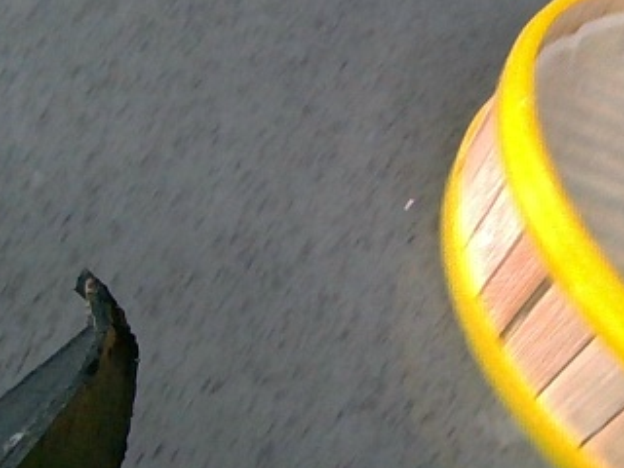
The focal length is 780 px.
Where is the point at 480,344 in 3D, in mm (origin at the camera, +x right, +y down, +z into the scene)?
(53, 34, 243)

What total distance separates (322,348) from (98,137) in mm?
107

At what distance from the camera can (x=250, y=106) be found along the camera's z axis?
296 mm

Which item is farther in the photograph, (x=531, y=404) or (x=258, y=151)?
(x=258, y=151)

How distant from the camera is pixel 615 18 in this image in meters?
0.300

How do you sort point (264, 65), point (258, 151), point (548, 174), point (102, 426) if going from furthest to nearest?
point (264, 65) > point (258, 151) > point (548, 174) > point (102, 426)

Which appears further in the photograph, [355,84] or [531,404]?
[355,84]

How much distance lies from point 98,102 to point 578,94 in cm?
17.9

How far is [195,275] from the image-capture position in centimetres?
24.7

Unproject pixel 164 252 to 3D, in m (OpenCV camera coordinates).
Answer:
(-0.046, 0.005, 0.250)

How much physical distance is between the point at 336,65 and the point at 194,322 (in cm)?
13.5

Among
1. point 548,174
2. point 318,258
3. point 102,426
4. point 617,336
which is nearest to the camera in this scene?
point 102,426

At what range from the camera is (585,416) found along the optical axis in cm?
21.3

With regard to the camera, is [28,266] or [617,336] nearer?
[617,336]

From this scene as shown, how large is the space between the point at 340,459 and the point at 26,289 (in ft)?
0.334

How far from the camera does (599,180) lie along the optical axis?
27.1 centimetres

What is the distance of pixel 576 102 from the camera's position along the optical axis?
0.289 meters

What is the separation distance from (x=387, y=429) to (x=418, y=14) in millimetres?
205

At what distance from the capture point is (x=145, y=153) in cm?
27.2

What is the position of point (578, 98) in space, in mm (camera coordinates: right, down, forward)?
(103, -52, 290)

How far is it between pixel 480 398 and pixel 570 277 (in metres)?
0.060

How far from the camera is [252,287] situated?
0.248 metres

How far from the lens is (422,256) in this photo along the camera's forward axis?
27.0cm
